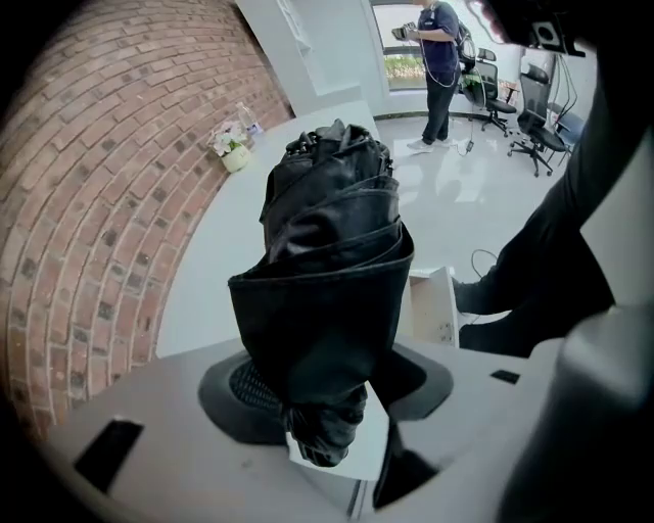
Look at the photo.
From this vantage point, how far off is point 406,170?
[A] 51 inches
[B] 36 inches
A

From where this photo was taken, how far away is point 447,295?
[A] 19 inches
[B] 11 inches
B

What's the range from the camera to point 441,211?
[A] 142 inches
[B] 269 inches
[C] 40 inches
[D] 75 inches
C

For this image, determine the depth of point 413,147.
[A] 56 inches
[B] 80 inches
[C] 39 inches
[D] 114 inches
A

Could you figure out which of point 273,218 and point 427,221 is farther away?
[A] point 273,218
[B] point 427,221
B

